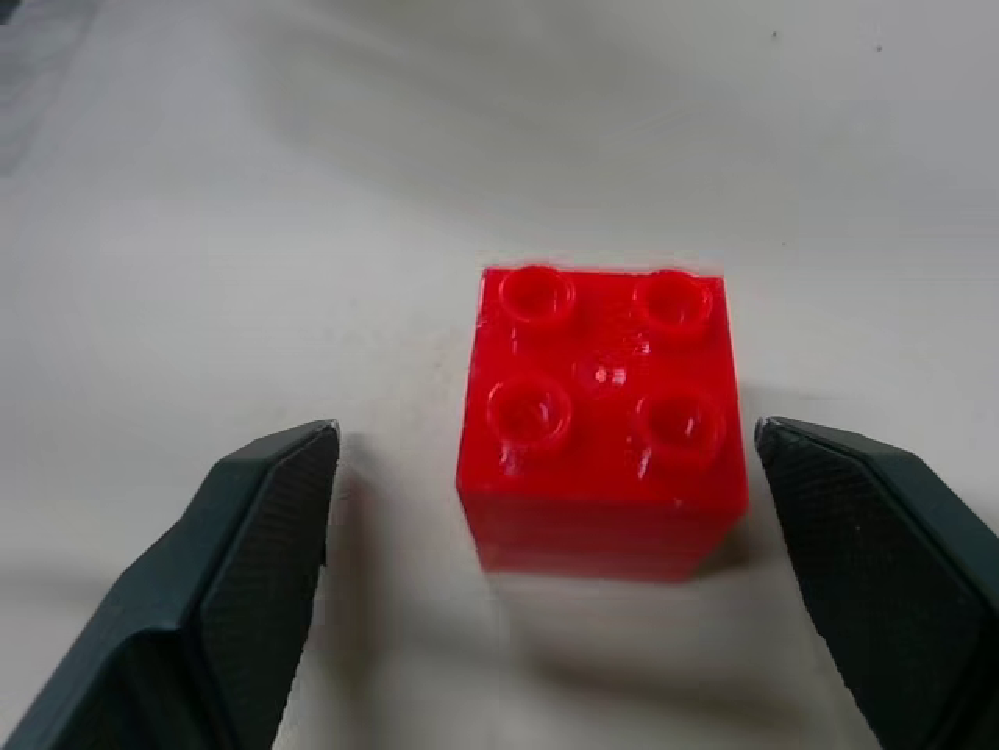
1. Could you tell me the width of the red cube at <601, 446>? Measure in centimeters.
3.4
